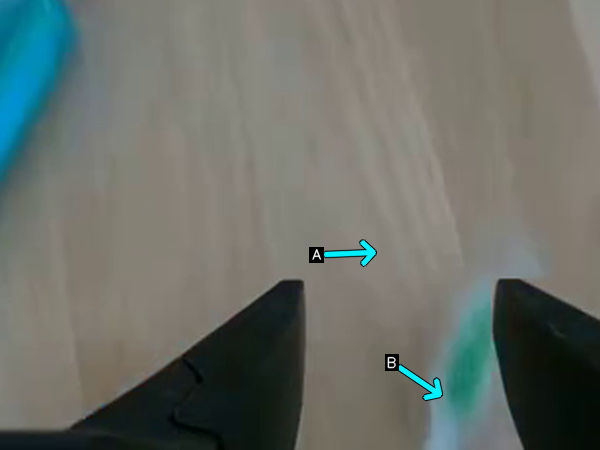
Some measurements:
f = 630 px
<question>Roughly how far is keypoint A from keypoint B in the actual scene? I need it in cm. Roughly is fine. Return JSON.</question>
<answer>{"result_cm": 4}</answer>
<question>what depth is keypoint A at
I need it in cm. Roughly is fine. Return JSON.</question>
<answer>{"result_cm": 15}</answer>
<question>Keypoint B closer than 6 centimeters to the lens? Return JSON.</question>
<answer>{"result": false}</answer>
